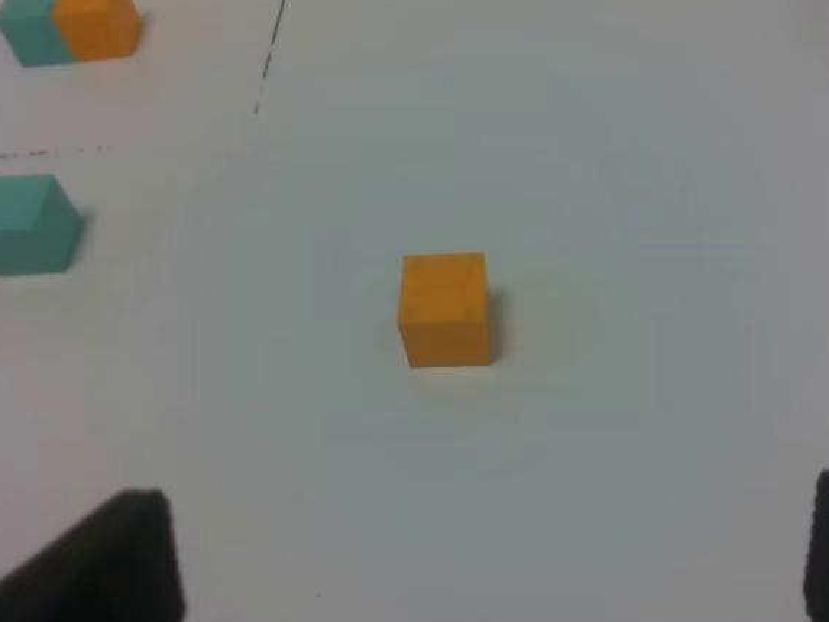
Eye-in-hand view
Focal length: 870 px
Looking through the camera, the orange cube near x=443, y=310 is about 40.4 cm away.
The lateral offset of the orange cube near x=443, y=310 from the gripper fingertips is 0.7 cm to the left.
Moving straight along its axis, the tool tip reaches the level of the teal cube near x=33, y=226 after 34.6 cm.
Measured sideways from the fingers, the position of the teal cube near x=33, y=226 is 22.3 cm to the left.
